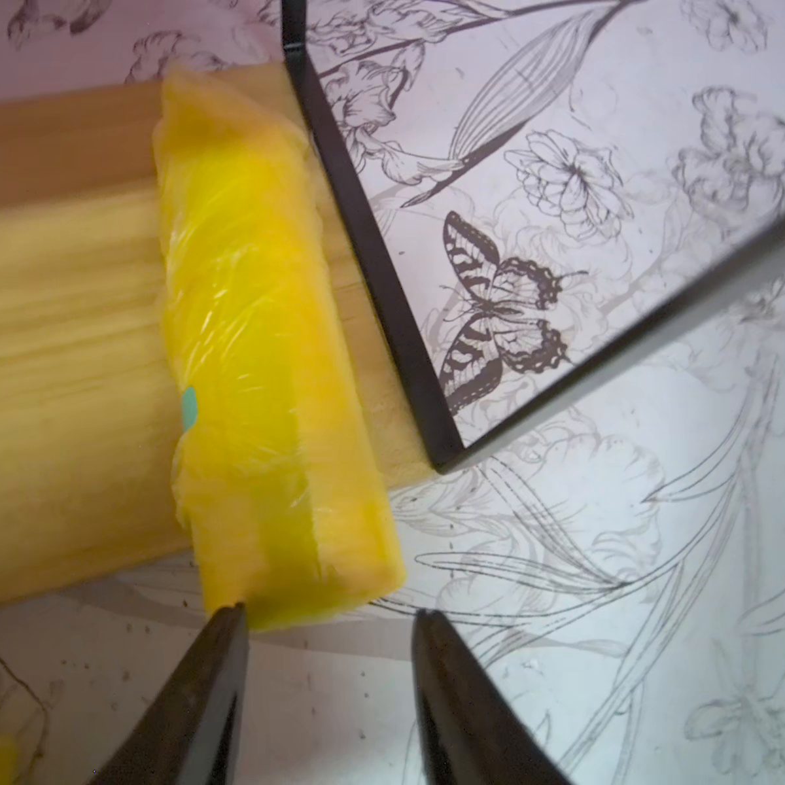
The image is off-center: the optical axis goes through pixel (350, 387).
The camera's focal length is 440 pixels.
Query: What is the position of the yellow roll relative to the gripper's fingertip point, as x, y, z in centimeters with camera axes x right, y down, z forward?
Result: (-1.8, -5.1, 1.4)
